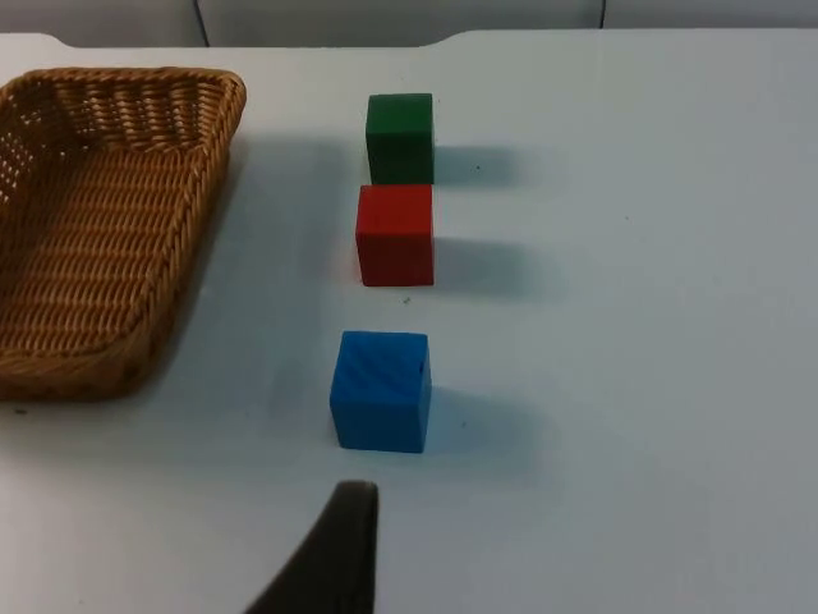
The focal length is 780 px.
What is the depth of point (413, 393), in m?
0.412
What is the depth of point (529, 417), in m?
0.458
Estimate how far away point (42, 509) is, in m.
0.439
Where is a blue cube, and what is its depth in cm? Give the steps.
Pixel: (380, 390)
Edge pixels: (378, 450), (383, 332)
Size in the image = sqrt((383 - 378)^2 + (450 - 332)^2) = 118 px
Real size: about 6.8 cm
Distance from the camera = focal length * real size / size in the image = 780 * 6.8 / 118 = 44.9 cm
